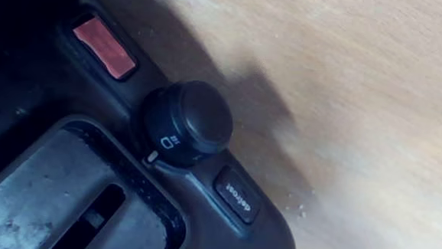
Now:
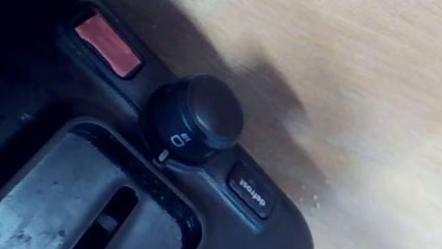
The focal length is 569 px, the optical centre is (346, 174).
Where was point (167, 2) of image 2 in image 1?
[166, 10]
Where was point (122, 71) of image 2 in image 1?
[117, 73]
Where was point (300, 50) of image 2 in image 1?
[291, 62]
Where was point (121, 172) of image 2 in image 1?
[111, 170]
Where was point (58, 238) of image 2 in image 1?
[45, 230]
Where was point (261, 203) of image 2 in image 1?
[246, 208]
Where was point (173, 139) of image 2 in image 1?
[162, 141]
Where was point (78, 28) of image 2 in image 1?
[76, 30]
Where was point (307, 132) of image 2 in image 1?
[296, 141]
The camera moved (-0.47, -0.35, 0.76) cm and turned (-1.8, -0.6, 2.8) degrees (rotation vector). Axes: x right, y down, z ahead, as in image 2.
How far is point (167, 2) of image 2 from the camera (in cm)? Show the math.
Same point in image 1: (166, 10)
Lens distortion: small
With the camera's turn undone = (166, 10) rotated by (1.8, 0.6, -2.8) degrees = (163, 0)
Shift in x = 163 - 167 = -4 px, too small to triangulate
Depth ≈ 27.1 cm
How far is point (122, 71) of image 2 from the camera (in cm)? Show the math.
Same point in image 1: (117, 73)
Lens distortion: small
With the camera's turn undone = (117, 73) rotated by (1.8, 0.6, -2.8) degrees = (117, 66)
Shift in x = 117 - 122 = -5 px, too small to triangulate
Depth ≈ 22.9 cm
